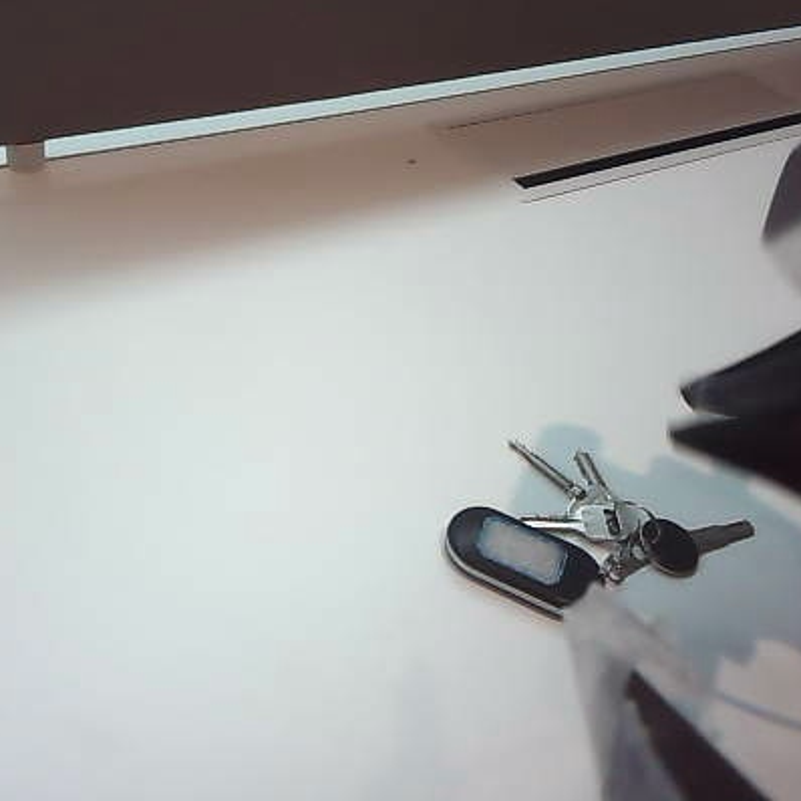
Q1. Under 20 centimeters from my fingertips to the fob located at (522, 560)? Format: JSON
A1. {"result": false}

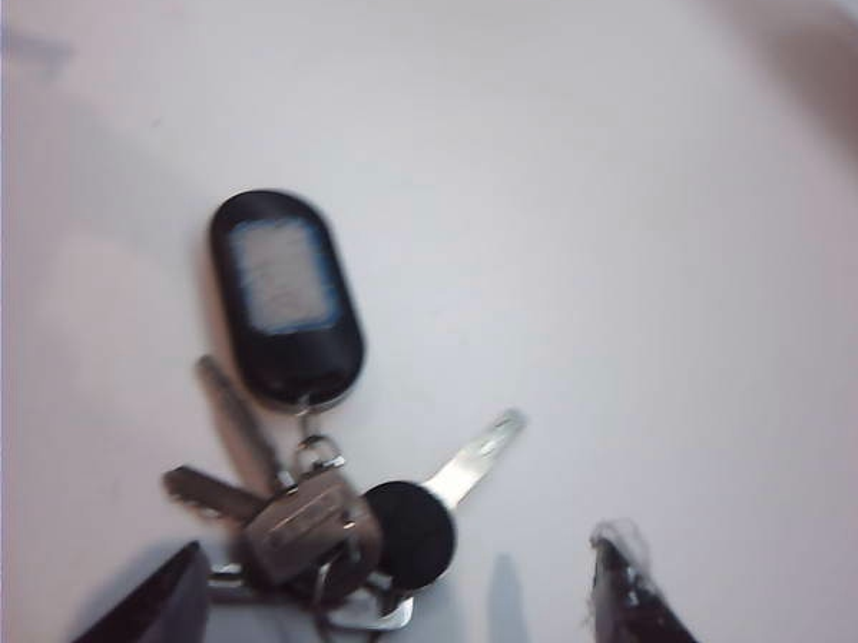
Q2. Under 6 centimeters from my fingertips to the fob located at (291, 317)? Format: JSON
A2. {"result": false}

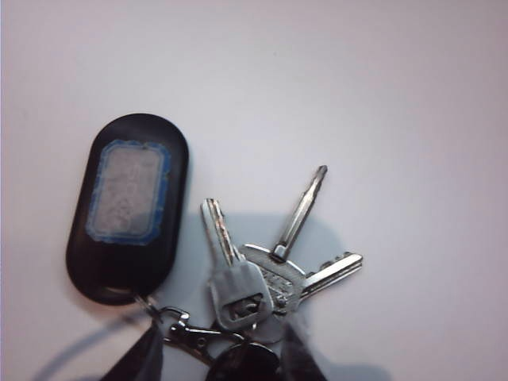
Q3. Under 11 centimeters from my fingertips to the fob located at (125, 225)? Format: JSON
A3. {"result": true}

